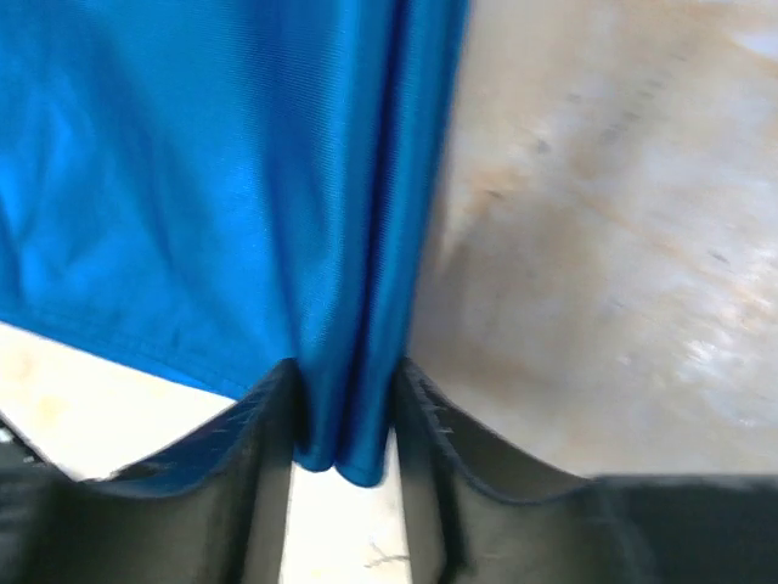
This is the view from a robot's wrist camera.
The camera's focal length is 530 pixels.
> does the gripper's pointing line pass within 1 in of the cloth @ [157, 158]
No.
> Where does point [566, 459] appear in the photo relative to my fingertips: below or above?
Below.
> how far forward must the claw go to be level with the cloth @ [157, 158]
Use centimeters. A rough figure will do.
Roughly 6 cm.
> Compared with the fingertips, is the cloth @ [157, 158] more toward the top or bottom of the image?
Top.
